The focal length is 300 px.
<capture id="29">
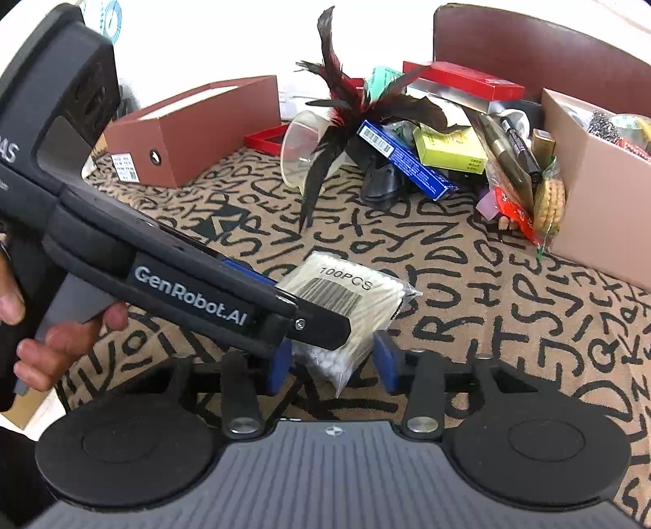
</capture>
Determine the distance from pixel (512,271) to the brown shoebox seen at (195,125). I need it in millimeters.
417 millimeters
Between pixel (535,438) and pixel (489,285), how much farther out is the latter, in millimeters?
163 millimeters
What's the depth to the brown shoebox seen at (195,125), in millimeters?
362 millimeters
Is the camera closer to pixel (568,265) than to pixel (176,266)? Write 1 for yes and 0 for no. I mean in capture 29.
0
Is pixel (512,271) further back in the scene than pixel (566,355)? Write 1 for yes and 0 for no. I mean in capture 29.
1
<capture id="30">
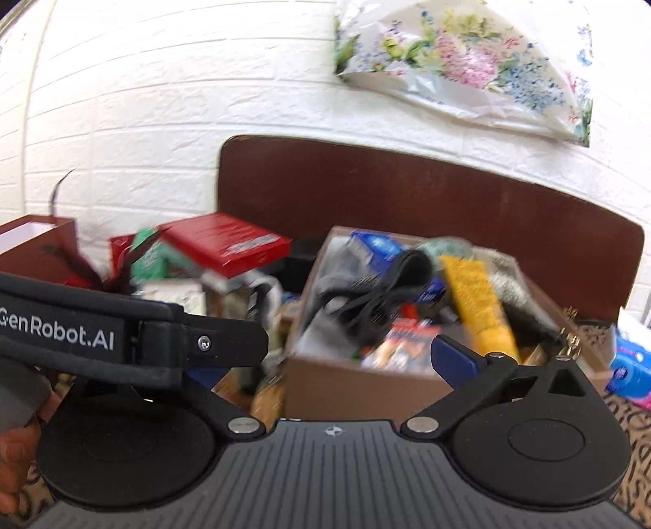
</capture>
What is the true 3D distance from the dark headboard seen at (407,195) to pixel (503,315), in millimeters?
241 millimeters
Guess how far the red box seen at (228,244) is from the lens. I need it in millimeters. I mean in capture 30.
310 millimeters
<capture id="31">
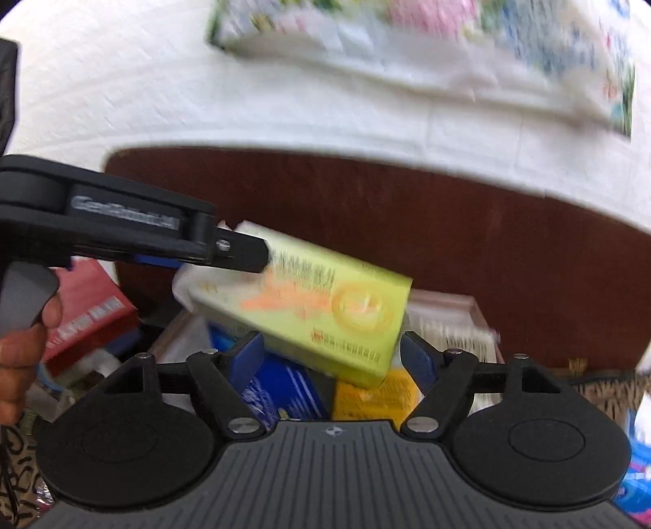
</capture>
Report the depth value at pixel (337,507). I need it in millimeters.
36 millimeters
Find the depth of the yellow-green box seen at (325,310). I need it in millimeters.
143 millimeters
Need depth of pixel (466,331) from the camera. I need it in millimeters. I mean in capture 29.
178 millimeters
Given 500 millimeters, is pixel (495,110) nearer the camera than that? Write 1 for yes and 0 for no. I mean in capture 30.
1
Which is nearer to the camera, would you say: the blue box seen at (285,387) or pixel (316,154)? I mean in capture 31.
the blue box seen at (285,387)
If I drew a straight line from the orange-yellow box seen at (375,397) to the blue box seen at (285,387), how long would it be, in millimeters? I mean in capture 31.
52 millimeters
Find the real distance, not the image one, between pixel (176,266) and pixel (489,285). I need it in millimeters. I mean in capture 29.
209 millimeters
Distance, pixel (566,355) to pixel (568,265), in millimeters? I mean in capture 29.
104 millimeters
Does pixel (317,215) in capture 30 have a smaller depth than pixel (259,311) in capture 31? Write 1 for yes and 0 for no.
0
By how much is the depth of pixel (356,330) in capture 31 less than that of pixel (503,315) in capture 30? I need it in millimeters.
102 millimeters
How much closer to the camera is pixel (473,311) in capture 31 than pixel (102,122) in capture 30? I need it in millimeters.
147 millimeters
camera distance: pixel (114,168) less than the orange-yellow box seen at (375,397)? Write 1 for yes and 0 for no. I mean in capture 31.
0
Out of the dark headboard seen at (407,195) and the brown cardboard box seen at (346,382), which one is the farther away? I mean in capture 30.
the dark headboard
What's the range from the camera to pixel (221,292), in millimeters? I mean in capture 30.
292 millimeters
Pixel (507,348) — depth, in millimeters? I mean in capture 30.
193 millimeters
